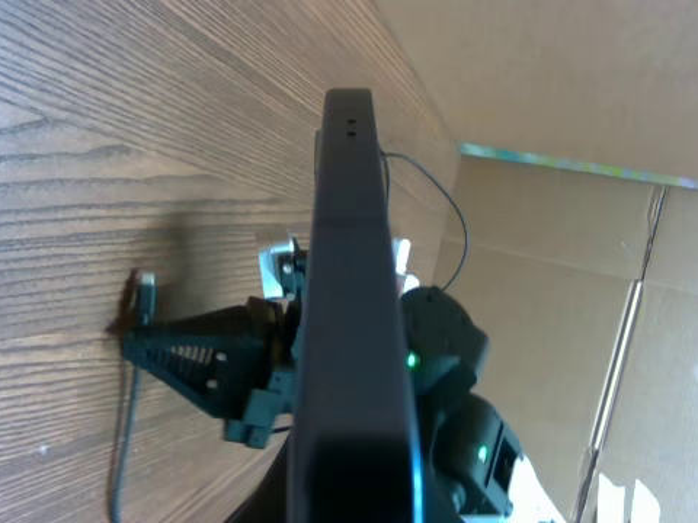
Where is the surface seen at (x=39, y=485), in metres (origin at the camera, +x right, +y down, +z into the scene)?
(-0.190, 0.138, 0.290)

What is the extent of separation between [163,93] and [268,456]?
0.425 metres

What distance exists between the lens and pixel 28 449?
278mm

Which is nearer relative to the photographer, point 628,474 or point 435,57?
point 435,57

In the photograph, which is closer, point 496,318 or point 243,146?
point 243,146

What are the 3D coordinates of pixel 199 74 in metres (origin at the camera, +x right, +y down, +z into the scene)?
(-0.105, -0.132, 0.335)

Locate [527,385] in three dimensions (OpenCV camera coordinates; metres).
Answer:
(0.410, 0.286, 1.076)

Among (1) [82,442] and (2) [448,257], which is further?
(2) [448,257]

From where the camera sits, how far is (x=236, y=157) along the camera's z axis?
0.391 meters

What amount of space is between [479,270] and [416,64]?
56.7 centimetres

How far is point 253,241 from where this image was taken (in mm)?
438

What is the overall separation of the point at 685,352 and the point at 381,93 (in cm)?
84.3

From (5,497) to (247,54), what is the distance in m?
0.337

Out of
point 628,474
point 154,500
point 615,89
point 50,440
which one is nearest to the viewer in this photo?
point 50,440

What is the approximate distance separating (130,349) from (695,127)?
830mm

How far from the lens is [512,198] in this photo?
1.105 meters

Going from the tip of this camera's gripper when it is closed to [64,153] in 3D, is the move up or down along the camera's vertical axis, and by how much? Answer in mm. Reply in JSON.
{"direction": "up", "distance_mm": 93}

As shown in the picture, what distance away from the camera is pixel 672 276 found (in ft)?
3.195

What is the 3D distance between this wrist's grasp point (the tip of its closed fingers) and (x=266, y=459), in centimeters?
51.9

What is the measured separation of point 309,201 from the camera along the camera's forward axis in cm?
51.6

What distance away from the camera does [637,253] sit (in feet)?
3.280

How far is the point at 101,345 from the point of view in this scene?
30.9cm

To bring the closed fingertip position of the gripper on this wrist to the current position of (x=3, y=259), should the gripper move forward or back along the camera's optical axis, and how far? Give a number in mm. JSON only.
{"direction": "forward", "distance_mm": 147}

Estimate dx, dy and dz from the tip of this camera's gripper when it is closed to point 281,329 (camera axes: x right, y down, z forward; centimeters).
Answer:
(-4.6, 1.1, 22.0)

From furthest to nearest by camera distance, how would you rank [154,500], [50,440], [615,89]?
1. [615,89]
2. [154,500]
3. [50,440]

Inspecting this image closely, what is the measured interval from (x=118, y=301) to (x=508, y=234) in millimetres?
955

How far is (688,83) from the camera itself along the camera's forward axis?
0.587 m
